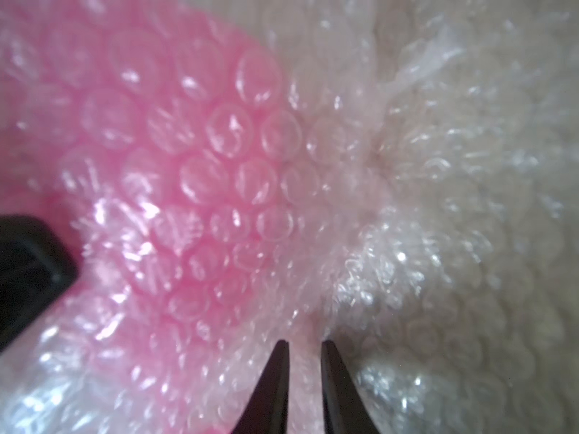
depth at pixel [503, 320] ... 6.1 cm
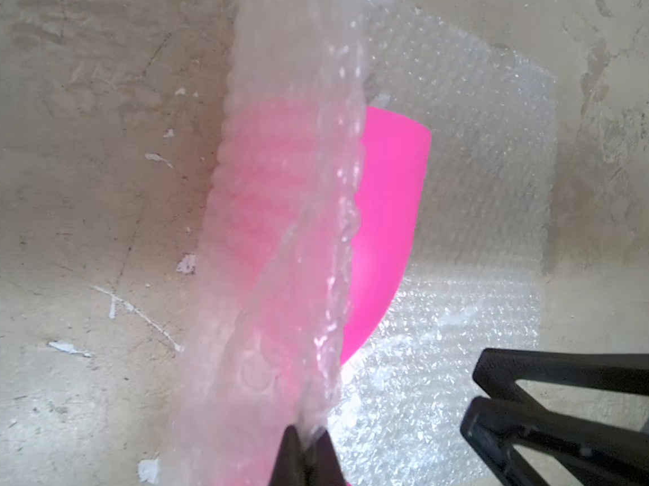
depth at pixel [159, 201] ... 17.6 cm
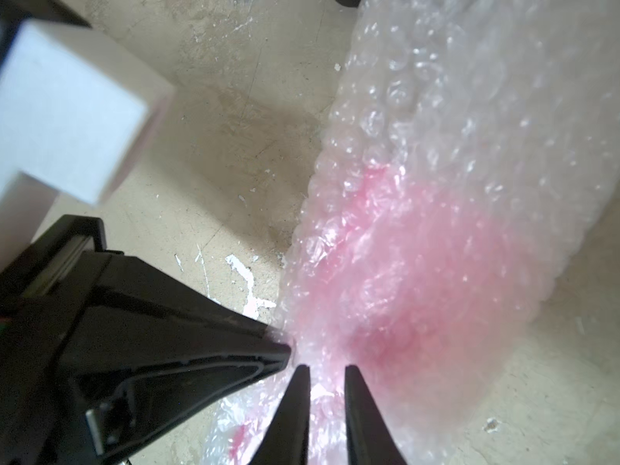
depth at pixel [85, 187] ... 6.1 cm
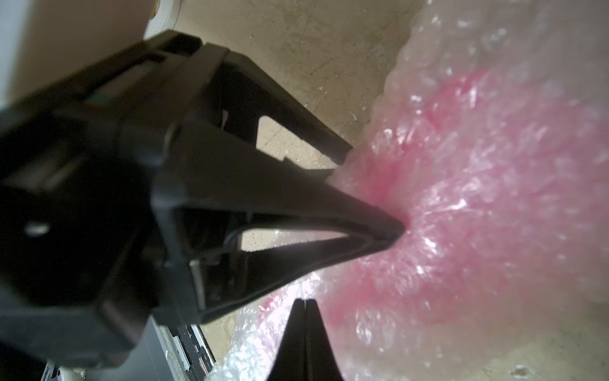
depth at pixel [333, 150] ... 9.6 cm
